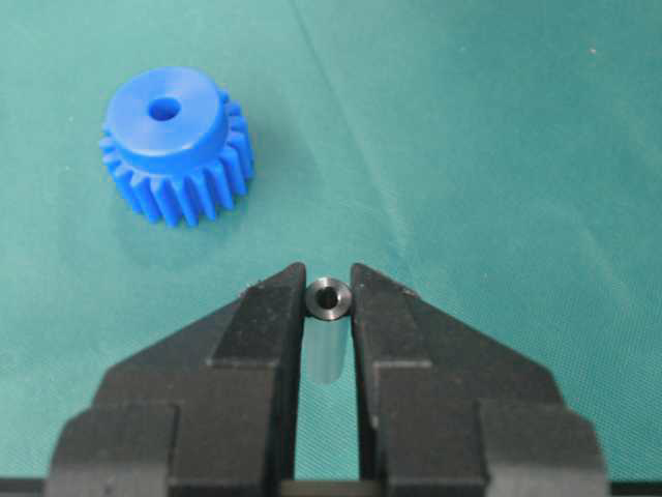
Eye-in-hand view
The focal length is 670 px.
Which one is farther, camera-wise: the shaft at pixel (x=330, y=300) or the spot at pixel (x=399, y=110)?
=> the spot at pixel (x=399, y=110)
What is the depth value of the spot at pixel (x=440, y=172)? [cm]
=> roughly 32 centimeters
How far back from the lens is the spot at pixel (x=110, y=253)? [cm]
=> roughly 30 centimeters
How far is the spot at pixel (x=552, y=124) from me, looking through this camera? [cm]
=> roughly 33 centimeters
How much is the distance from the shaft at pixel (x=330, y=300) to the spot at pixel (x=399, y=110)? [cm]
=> roughly 21 centimeters
